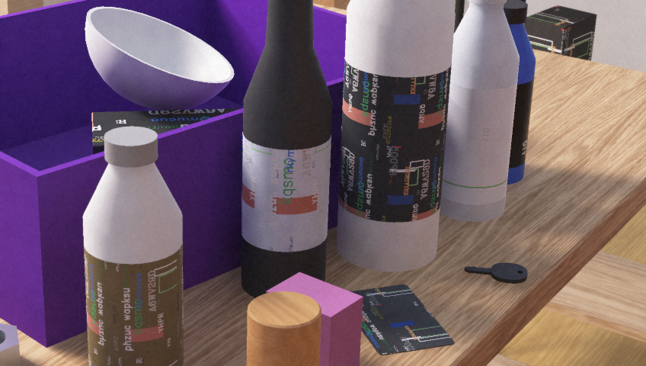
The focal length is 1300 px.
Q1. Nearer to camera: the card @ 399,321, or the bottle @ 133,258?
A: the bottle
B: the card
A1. A: the bottle

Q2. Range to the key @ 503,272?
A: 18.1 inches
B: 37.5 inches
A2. B: 37.5 inches

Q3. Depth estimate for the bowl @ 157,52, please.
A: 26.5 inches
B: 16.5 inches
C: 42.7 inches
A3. C: 42.7 inches

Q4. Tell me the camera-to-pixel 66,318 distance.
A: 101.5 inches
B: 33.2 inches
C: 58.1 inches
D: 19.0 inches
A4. B: 33.2 inches

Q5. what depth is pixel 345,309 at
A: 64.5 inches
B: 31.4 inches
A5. B: 31.4 inches

